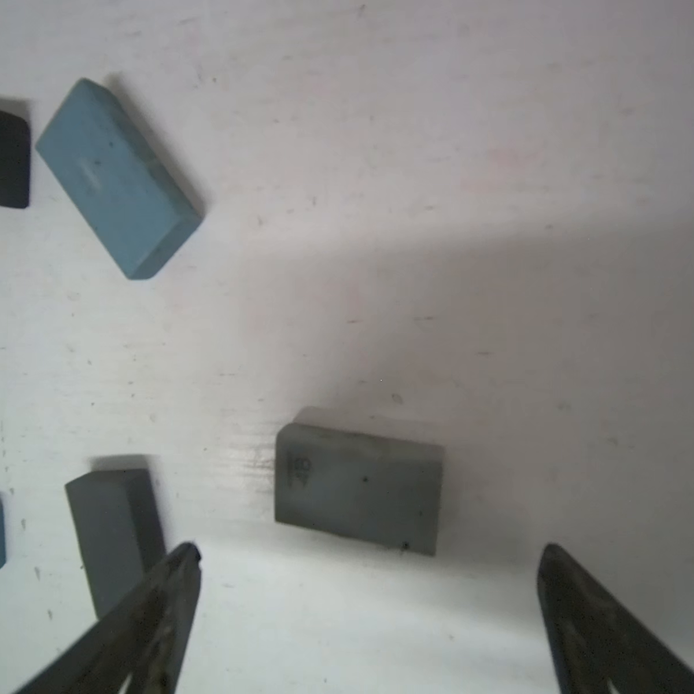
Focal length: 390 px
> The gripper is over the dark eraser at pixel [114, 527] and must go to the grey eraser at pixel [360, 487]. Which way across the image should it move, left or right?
right
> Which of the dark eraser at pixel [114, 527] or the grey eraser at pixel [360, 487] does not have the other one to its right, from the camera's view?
the grey eraser
